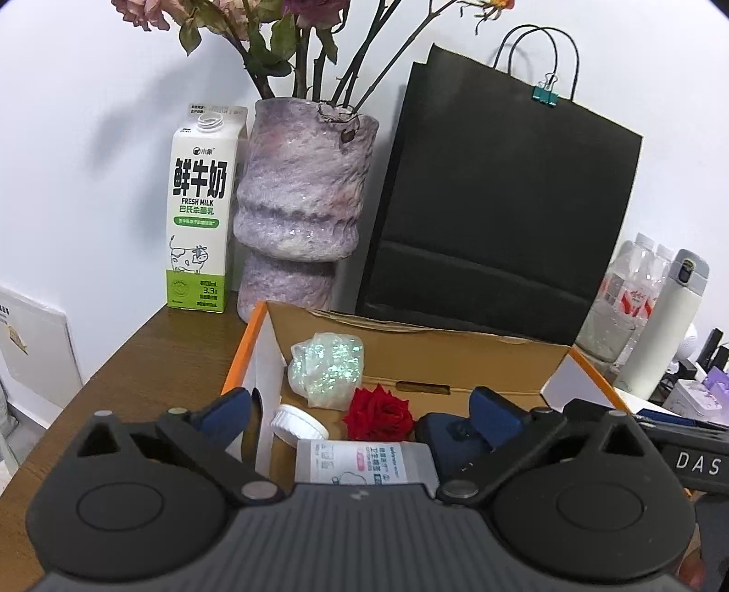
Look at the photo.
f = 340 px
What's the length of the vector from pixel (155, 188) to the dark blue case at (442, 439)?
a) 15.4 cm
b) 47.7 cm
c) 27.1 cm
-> b) 47.7 cm
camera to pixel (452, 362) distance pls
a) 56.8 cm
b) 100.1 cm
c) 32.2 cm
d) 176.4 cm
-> c) 32.2 cm
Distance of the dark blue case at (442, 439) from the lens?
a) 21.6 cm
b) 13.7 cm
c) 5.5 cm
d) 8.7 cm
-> a) 21.6 cm
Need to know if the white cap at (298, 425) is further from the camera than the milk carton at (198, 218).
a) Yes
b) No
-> b) No
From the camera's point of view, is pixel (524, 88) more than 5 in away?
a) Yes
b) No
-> a) Yes
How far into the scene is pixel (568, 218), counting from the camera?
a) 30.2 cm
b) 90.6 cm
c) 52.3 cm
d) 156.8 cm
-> a) 30.2 cm
